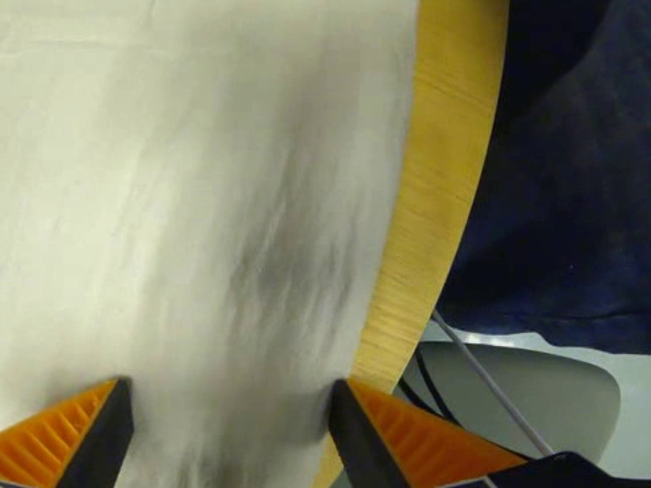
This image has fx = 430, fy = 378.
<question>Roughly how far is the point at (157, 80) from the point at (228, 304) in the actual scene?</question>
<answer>About 107 mm, straight-line.</answer>
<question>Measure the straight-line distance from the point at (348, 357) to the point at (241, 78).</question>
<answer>Around 132 mm, point to point.</answer>
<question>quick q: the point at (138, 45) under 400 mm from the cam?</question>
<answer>Yes.</answer>
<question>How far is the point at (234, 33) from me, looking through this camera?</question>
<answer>That's 164 mm.</answer>
